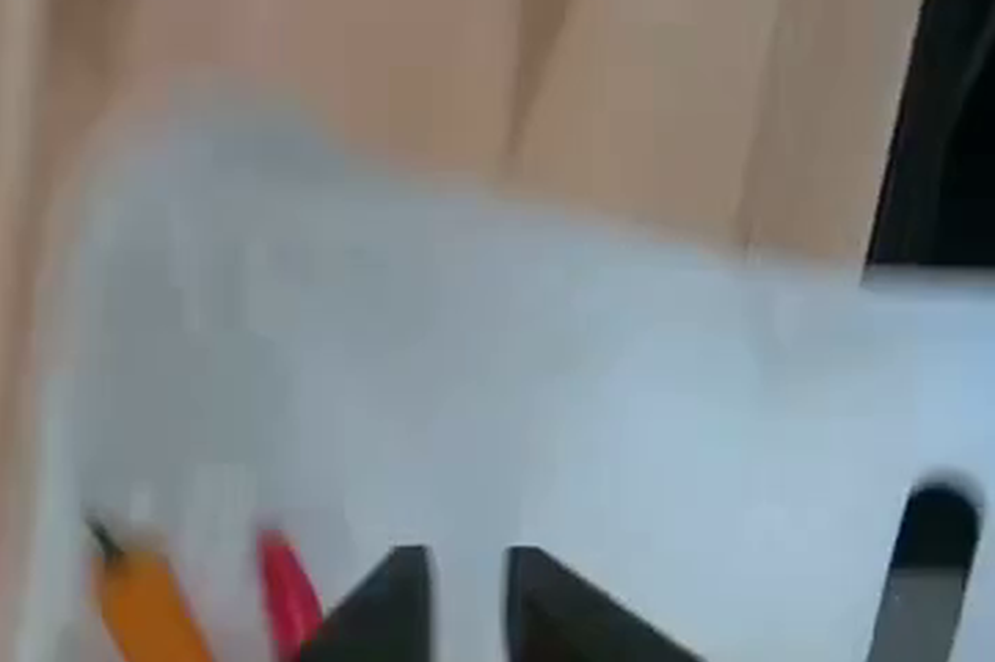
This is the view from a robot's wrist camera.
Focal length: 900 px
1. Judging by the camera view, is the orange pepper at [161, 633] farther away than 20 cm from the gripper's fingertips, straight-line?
No
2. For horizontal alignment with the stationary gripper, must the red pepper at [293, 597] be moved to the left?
No
